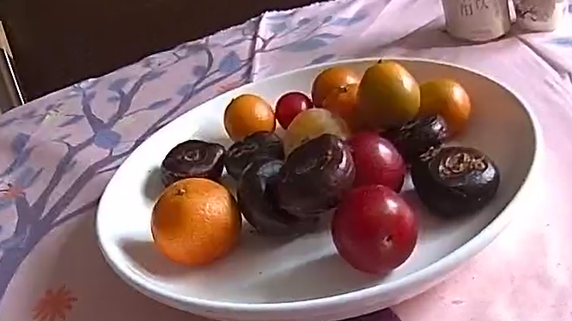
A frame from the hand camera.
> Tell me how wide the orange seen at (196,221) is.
About 45 millimetres, judging by the image.
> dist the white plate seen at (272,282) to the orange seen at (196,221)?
They're about 48 millimetres apart.
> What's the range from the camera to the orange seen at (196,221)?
The camera is 259 millimetres from the orange seen at (196,221).
